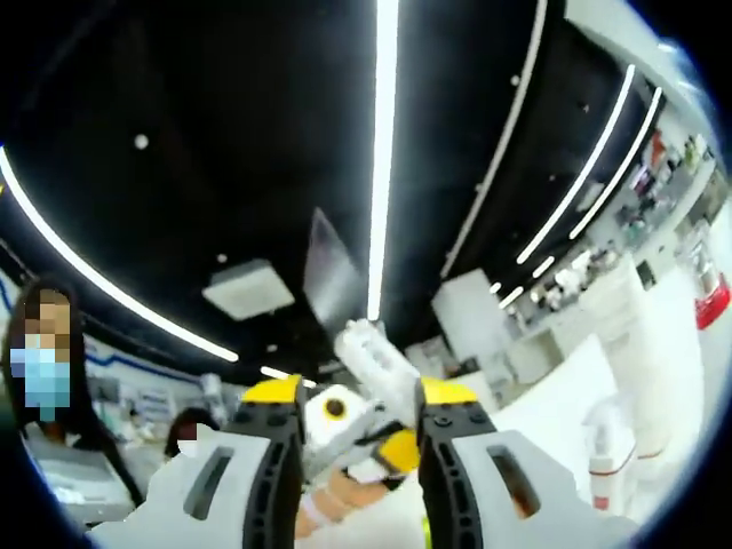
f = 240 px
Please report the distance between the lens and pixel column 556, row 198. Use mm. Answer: I'd estimate 3422mm.
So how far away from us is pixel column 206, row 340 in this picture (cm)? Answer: Somewhere near 361.6cm.
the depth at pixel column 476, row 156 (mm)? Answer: It's 2427mm away.
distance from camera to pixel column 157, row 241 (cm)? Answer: 186.6cm, roughly.
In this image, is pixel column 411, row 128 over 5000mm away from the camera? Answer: No.
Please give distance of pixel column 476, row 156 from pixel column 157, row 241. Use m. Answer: Around 3.717m.
